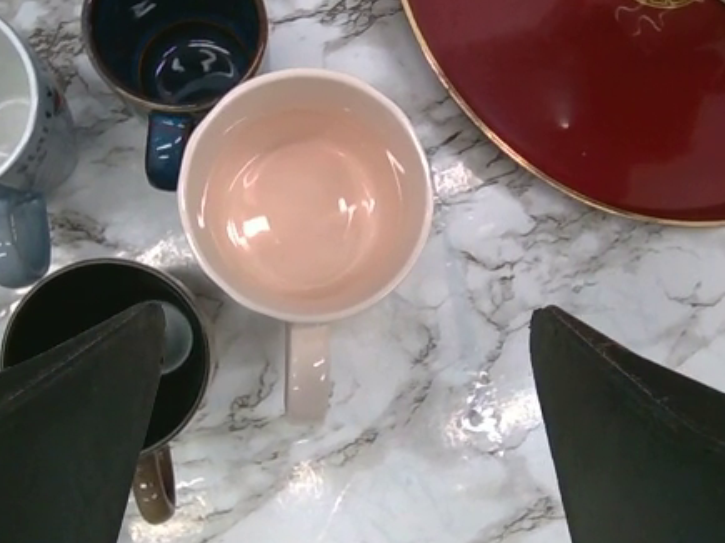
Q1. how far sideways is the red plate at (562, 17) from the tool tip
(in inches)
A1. right 4.0

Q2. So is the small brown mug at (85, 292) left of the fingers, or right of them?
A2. left

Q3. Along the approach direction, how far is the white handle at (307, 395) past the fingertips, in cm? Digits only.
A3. 2.4

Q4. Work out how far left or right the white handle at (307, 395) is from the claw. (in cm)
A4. left 1.7

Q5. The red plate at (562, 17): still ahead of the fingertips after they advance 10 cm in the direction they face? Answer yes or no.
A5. Yes

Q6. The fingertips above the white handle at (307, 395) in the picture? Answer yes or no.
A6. Yes

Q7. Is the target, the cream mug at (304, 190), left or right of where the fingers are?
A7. left

